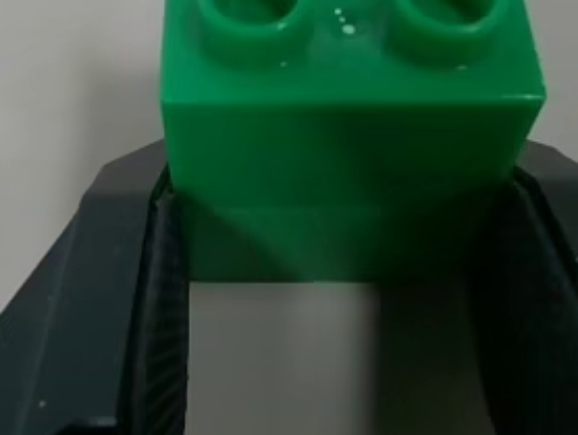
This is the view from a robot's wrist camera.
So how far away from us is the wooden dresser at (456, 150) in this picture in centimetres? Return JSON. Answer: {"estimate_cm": null}
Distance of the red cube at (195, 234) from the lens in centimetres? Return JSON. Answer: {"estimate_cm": null}
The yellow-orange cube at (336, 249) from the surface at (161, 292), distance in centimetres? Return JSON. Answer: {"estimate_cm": null}
What's the distance to the green cube at (348, 42) from the camera position in centimetres? Return JSON. Answer: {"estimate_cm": 7.4}
